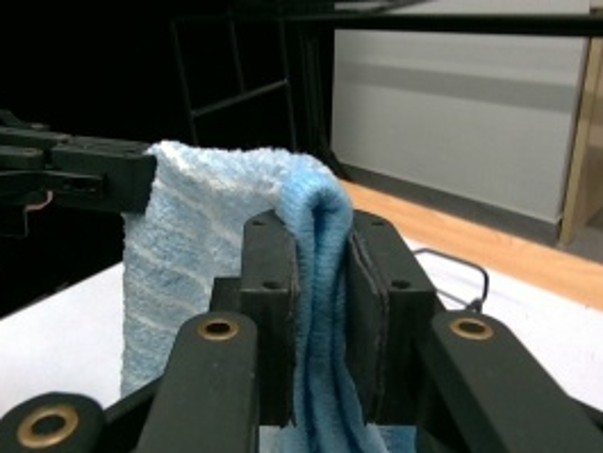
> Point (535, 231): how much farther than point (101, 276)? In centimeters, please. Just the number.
102
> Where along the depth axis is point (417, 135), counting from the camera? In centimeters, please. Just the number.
173
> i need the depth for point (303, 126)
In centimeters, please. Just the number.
165
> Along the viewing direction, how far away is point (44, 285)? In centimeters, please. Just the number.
149
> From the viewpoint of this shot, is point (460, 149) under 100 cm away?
no
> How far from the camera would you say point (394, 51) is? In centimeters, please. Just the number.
166
